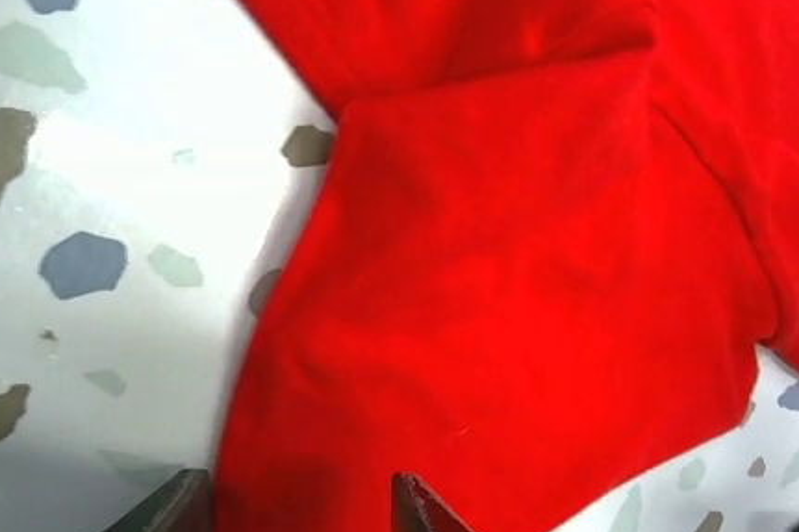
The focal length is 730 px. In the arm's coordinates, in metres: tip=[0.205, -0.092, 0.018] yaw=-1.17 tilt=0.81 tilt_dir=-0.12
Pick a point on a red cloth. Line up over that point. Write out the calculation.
Red cloth: pixel (625, 164)
Where the gripper would land: (282, 477)
Gap right in the image ~ 0.083 m
Gap up in the image ~ 0.069 m
Image right, in the arm's axes = (cos(yaw), sin(yaw)) = (cos(-1.17), sin(-1.17)) = (0.390, -0.921)
Image up, in the arm's axes = (-sin(yaw), cos(yaw)) = (0.921, 0.390)
Move = gap right * image right + gap up * image up = 0.083 * (0.390, -0.921) + 0.069 * (0.921, 0.390) = (0.096, -0.050) m
Goal = tip + move = (0.205, -0.092) + (0.096, -0.050) = (0.301, -0.142) m
Distance to move = sqrt(0.096**2 + (-0.050)**2) = 0.108 m
Lined up to begin with (within 0.02 m)? 0.108 >= 0.02, so no
